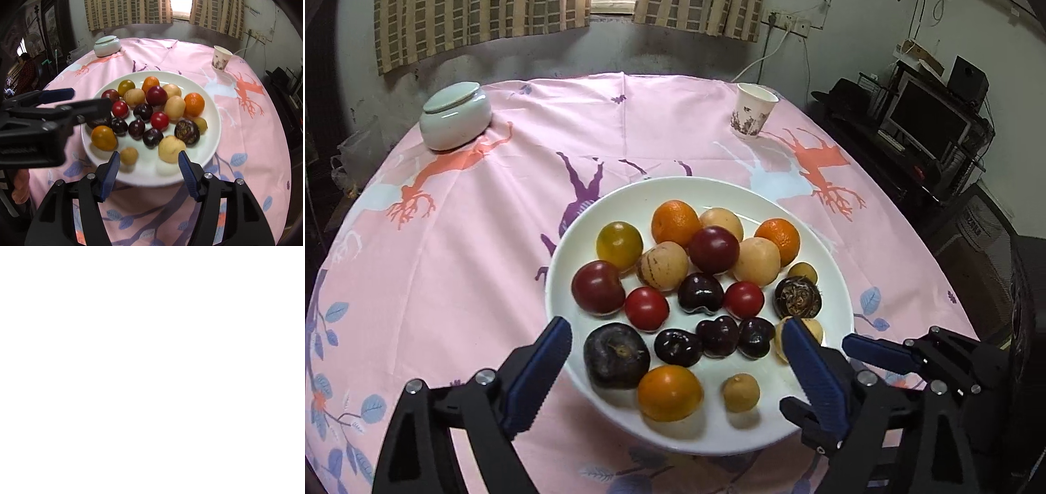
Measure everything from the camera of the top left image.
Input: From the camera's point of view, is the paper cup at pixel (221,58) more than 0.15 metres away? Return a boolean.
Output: True
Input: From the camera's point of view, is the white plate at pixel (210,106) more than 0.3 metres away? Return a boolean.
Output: False
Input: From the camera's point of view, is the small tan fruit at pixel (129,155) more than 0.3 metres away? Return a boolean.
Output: False
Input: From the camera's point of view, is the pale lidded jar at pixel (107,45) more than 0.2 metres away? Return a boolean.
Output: True
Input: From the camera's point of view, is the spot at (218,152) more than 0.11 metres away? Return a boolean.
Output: True
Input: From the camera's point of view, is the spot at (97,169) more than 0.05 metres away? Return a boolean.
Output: True
